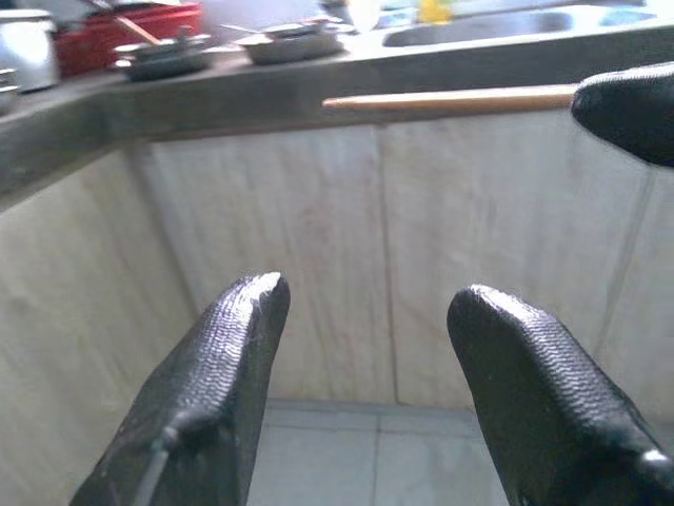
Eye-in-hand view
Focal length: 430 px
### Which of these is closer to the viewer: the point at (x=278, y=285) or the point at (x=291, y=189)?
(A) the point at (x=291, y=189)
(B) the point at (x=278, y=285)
(B) the point at (x=278, y=285)

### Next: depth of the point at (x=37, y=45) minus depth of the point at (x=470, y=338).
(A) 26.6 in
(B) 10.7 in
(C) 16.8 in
(A) 26.6 in

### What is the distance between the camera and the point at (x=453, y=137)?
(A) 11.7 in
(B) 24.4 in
(B) 24.4 in

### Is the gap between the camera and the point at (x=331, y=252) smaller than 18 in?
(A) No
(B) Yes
(A) No

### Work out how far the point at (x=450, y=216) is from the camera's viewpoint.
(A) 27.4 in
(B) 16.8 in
(A) 27.4 in

